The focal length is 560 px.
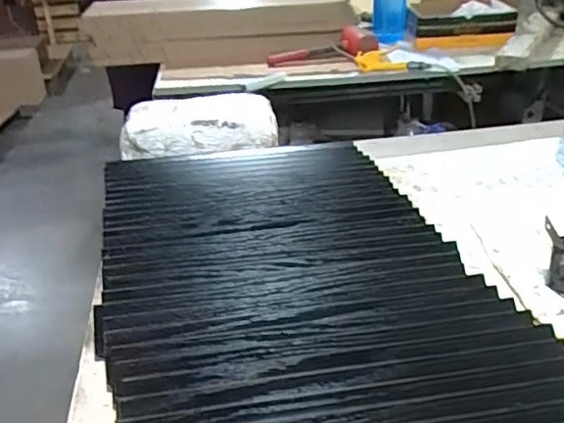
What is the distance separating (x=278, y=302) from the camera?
0.58 meters

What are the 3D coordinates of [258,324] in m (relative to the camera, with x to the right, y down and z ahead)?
(-0.023, 0.110, 0.549)

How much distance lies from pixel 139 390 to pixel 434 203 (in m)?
0.52

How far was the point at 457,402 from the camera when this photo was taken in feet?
1.46

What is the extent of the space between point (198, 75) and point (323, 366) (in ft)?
4.42

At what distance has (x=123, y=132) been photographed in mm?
928

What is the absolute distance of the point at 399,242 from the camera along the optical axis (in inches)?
26.01

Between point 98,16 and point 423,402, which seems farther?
point 98,16

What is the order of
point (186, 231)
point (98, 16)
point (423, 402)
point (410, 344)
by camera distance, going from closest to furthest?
1. point (423, 402)
2. point (410, 344)
3. point (186, 231)
4. point (98, 16)

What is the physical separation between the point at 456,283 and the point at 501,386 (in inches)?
5.69

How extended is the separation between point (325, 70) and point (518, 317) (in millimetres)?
1144

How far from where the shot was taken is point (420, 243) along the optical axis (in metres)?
0.65

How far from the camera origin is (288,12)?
5.402 feet

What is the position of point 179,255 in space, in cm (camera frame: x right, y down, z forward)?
(-11.9, 5.1, 65.7)

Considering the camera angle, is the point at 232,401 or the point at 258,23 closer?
the point at 232,401

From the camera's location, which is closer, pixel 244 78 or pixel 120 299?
pixel 120 299

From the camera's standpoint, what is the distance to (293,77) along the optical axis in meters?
1.60

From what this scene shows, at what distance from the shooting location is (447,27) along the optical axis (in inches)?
64.91

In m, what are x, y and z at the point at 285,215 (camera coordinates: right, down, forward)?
(0.004, 0.006, 0.732)

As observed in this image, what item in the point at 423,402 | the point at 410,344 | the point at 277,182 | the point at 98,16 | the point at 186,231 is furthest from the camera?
the point at 98,16

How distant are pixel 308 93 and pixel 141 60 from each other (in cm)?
65.2

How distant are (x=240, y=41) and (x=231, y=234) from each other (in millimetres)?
1388

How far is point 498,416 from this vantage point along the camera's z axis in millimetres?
433
